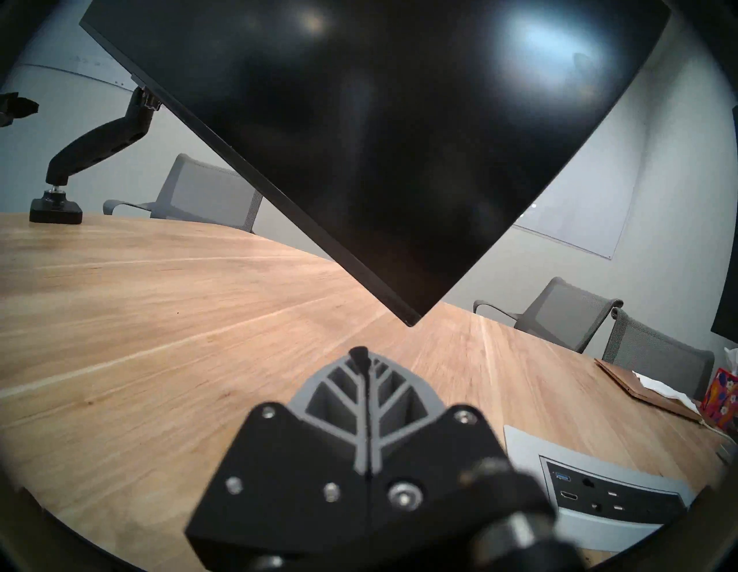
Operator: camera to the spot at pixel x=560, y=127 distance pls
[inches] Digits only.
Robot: 6.3
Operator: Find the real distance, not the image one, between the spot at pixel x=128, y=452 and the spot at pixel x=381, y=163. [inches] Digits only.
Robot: 9.1
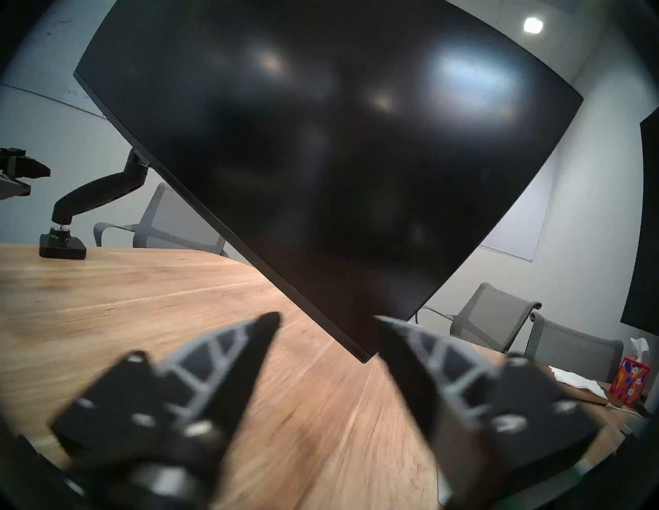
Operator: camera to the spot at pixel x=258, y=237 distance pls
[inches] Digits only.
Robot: 11.2
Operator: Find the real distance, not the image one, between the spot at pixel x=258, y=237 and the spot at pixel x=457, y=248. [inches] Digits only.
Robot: 8.3
